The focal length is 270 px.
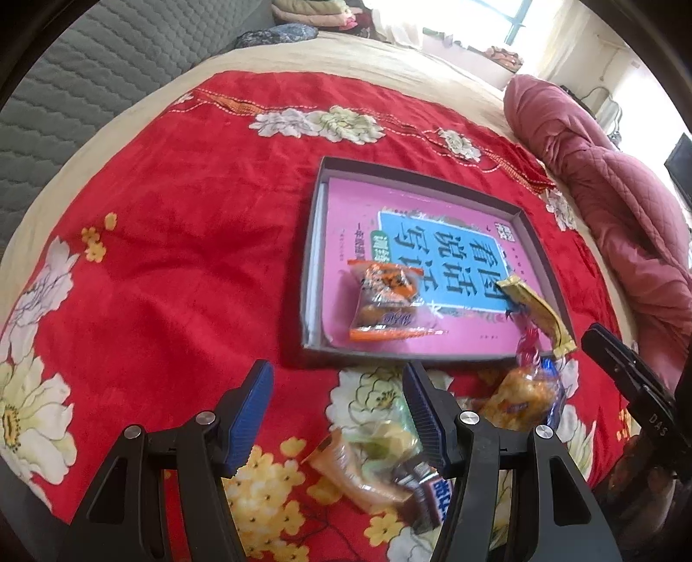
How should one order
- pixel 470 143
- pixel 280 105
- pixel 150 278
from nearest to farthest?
pixel 150 278 → pixel 280 105 → pixel 470 143

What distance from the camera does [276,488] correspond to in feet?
0.445

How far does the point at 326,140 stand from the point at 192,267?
256 millimetres

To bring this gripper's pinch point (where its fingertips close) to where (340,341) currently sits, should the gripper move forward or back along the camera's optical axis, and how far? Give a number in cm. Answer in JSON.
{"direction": "forward", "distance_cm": 6.7}

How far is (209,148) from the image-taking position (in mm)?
283

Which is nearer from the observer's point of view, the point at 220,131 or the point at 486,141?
the point at 220,131

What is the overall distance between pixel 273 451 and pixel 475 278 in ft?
0.829

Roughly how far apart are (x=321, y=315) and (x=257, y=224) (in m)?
0.107

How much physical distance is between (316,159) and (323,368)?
0.850ft

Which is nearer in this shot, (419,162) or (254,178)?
(254,178)

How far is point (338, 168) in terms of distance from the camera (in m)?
0.287

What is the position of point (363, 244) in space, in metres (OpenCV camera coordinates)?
(0.022, -0.050, 0.255)

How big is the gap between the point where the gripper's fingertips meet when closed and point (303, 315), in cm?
5.5

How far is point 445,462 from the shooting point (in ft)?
0.201

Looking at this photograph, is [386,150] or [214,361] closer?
[214,361]

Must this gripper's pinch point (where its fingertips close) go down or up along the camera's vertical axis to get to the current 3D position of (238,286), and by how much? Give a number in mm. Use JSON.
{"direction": "up", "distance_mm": 42}

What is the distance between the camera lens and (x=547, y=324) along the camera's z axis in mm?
216

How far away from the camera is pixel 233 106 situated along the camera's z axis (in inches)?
13.51

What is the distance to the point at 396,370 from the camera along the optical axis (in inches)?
7.67

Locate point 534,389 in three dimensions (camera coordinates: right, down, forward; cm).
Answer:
(13.7, 6.6, 14.3)

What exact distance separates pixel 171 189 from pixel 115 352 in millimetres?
174

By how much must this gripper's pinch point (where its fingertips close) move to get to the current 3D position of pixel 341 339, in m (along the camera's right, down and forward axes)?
(0.000, -0.003, 0.068)

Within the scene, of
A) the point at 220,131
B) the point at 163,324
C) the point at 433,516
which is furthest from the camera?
the point at 220,131

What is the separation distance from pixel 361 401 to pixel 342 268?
114mm

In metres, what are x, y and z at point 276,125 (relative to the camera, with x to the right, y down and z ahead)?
(-0.096, -0.255, 0.331)

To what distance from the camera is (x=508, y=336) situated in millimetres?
234

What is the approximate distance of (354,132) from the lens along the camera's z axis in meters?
0.355
